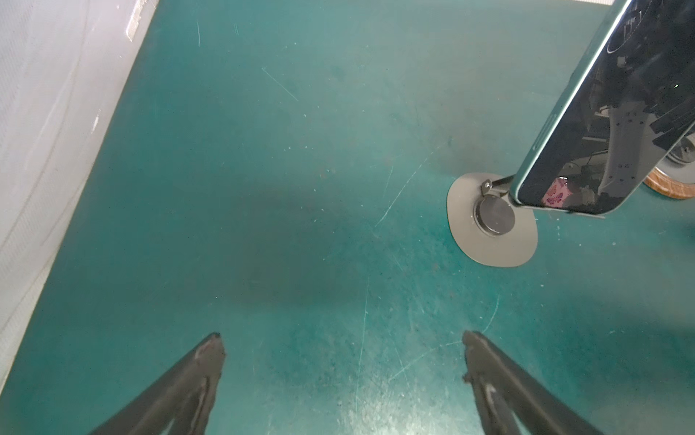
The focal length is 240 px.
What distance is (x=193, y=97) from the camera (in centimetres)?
23.2

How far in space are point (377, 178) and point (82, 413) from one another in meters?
0.26

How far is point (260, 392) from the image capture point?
169 mm

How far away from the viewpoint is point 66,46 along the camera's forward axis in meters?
0.21

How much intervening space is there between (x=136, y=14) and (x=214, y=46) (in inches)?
4.18

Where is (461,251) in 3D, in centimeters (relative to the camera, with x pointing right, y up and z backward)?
(9.7, -2.7, -21.3)

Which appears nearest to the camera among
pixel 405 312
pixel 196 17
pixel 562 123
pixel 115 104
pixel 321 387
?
pixel 562 123

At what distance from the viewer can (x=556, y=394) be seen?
0.19 meters

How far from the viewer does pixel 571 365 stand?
7.63 inches

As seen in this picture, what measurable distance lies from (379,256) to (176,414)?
0.15 meters

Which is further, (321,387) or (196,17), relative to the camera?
(196,17)

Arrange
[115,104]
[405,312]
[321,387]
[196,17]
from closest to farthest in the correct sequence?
[321,387] < [405,312] < [115,104] < [196,17]

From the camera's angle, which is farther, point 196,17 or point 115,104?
point 196,17

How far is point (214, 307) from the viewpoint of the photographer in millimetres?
181

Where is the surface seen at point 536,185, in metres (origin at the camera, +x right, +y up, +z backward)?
(0.117, 0.019, -0.153)

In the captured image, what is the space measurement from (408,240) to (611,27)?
0.511 ft

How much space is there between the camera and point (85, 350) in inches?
6.51

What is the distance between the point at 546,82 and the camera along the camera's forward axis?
28.4cm

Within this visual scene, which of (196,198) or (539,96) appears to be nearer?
(196,198)

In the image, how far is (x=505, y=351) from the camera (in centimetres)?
19.2

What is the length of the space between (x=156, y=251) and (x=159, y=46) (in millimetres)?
203

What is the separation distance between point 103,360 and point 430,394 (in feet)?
0.74

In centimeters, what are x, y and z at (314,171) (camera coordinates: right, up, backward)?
(-3.0, 4.0, -22.2)
